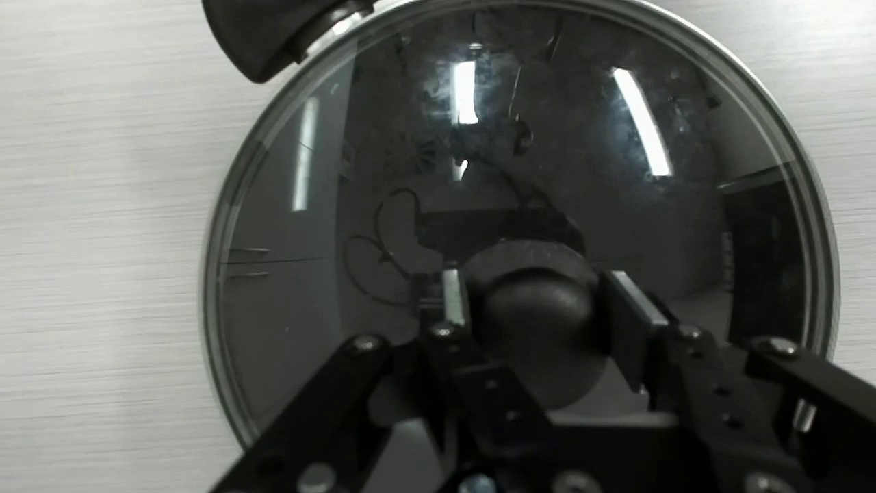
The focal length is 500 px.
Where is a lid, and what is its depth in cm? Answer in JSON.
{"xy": [545, 132], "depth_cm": 18.9}
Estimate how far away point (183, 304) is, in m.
0.324
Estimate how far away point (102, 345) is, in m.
0.329
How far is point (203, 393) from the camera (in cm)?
33.1
